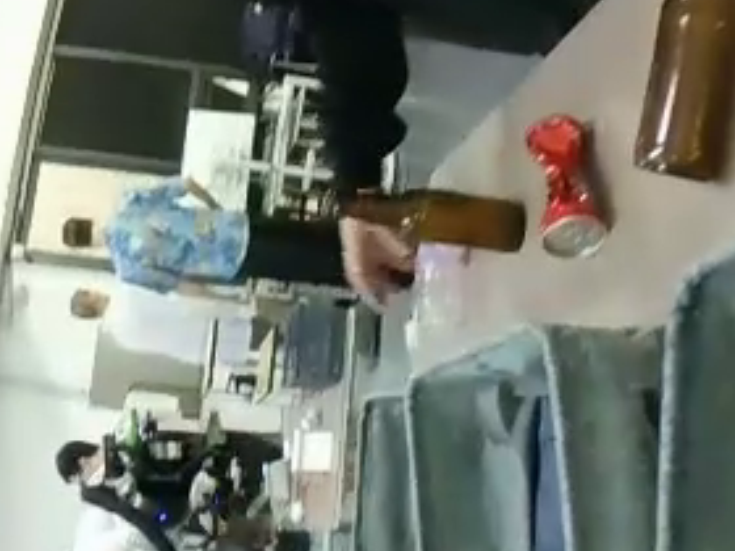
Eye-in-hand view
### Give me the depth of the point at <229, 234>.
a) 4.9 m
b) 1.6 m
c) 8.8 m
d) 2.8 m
a

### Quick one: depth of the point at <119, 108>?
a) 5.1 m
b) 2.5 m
a

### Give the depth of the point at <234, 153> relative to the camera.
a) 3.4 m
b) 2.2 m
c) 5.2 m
c

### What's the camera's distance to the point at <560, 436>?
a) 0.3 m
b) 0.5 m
b

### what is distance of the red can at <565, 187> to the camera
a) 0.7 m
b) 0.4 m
a

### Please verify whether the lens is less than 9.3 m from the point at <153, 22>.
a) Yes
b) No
a

